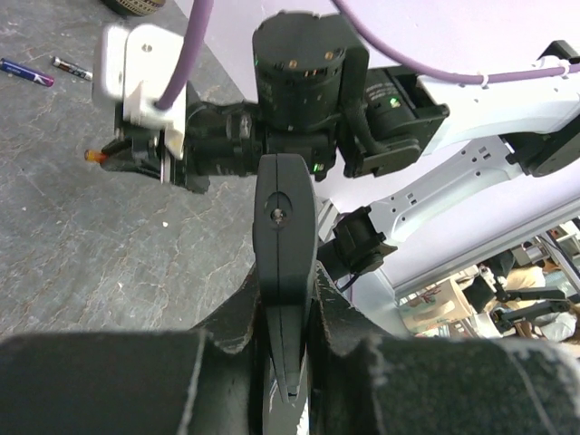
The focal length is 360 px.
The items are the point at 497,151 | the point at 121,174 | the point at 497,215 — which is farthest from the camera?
the point at 497,215

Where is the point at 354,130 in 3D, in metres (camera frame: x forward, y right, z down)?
(0.263, 0.044, -0.065)

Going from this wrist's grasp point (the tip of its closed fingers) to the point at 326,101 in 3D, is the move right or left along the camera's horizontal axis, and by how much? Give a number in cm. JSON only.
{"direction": "right", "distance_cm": 2.2}

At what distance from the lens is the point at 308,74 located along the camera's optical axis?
0.662 ft

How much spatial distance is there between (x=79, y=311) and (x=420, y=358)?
307mm

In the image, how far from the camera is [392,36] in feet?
2.368

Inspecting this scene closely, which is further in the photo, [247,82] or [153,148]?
[247,82]

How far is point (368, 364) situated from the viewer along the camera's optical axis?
0.119 ft

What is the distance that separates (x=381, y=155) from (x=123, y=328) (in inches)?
9.96

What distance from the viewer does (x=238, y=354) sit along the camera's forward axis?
0.169 feet

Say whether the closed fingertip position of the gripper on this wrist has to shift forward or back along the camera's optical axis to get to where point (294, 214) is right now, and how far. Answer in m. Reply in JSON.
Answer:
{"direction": "back", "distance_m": 0.074}

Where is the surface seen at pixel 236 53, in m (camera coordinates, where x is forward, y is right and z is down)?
(0.794, -0.132, -0.372)

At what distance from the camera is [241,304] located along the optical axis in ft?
0.306

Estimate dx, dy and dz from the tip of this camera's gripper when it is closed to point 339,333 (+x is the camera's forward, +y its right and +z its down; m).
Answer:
(-0.076, 0.011, 0.004)

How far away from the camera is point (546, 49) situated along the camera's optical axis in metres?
0.365

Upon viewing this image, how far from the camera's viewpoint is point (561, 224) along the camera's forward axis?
2.465 ft

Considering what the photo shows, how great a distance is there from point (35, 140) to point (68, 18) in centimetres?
23.0

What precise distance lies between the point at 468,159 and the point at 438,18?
0.408 meters

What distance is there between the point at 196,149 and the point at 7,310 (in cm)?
16.8

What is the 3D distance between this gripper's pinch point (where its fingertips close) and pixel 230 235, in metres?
0.347

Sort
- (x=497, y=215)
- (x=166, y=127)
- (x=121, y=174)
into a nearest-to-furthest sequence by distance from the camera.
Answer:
(x=166, y=127) → (x=121, y=174) → (x=497, y=215)

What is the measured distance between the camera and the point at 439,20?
69.2 centimetres

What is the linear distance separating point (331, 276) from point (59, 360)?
0.553 metres

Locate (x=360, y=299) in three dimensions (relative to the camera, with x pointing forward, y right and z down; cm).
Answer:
(70.7, 12.8, 16.2)

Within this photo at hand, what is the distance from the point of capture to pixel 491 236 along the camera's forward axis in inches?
31.95

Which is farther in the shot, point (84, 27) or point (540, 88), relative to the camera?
point (84, 27)

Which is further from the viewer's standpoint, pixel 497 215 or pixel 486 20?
pixel 497 215
